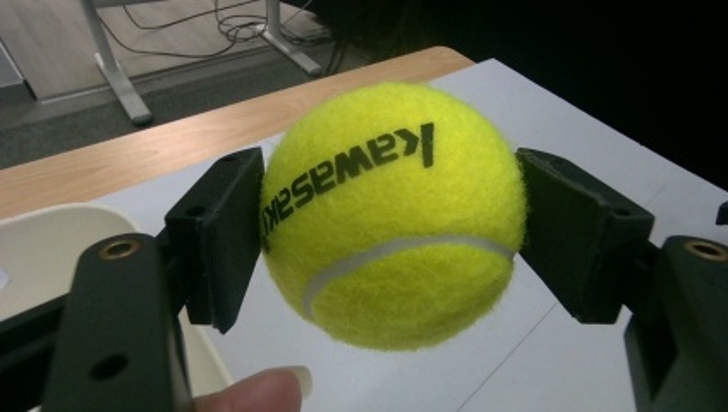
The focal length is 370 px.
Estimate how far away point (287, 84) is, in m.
1.75
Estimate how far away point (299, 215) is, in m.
0.09
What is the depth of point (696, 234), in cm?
39.0
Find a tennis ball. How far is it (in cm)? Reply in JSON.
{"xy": [392, 196], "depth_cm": 7.7}
